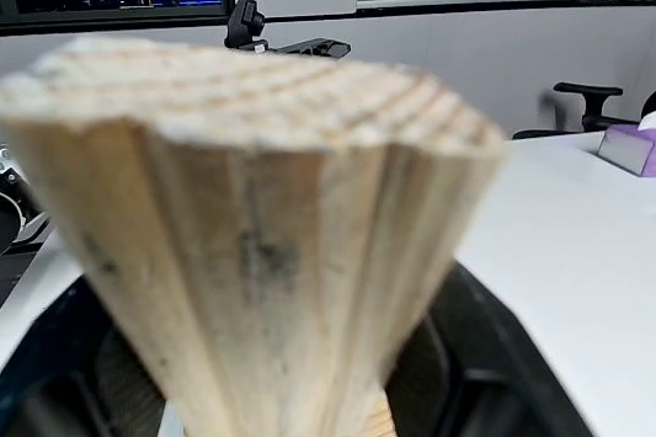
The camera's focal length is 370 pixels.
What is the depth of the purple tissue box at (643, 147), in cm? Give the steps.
True size ≈ 7.1 cm
Endpoints: (643, 131), (643, 176)
Apparent size = 176 − 131 = 45 px
Depth = focal length × true size / apparent size = 370 × 7.1 / 45 = 58.4 cm
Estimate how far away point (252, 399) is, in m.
0.065
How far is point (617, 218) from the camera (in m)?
0.478
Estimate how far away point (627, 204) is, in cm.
50.5
